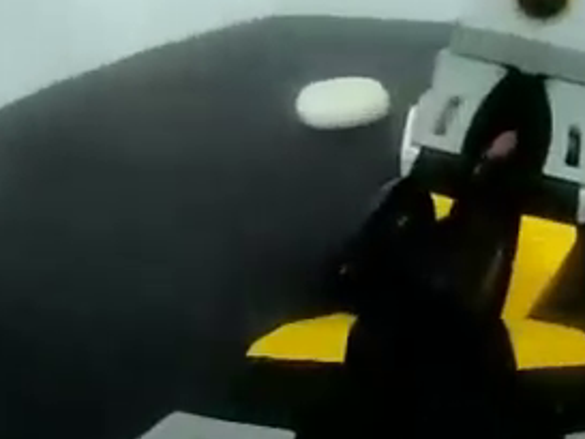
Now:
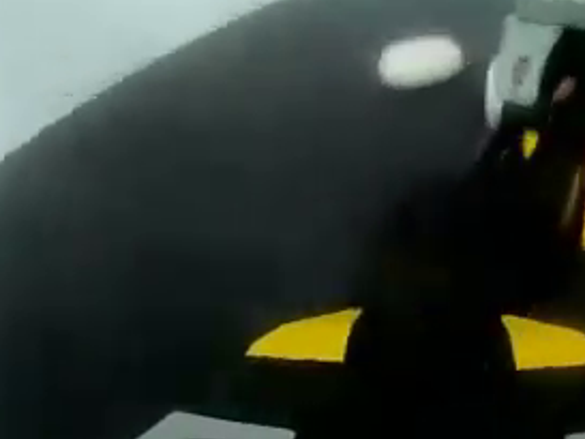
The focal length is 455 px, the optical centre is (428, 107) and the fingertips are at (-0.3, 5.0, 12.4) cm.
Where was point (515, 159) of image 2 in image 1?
[422, 222]
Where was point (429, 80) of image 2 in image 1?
[348, 122]
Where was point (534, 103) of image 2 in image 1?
[459, 154]
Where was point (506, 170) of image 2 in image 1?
[408, 233]
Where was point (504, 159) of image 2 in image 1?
[404, 225]
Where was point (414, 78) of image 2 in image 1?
[332, 119]
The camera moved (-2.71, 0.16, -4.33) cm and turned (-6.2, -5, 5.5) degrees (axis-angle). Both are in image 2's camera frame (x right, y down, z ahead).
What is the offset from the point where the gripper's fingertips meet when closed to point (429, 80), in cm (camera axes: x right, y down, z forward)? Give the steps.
Same point in image 1: (348, 122)
Lens distortion: small
Corrected for the turn = (348, 122) rotated by (6.2, 5, -5.5) degrees = (388, 78)
Shift in x = 388 − 429 = -41 px
Pixels from centre = 388 − 428 = -40 px
Depth = (focal length × move right − pixels from centre × move ahead) / shift = (455 × (-2.71) − (-40) × (-4.33)) / (-41) = (-1233.05 − 173.2) / (-41) = -1406.25 / (-41) = 34.3 cm
Right of the camera = (x − centre x) × depth / focal length = (429 − 428) × 34.3 / 455 = 0.1 cm
Down from the camera = (y − centre y) × depth / focal length = (80 − 107) × 34.3 / 455 = -2.0 cm
Offset = (right, down, depth) − fingertips = (0.1, -2.0, 34.3) − (-0.3, 5.0, 12.4) = (0.4, -7.0, 21.9) cm
Between the fingers? no
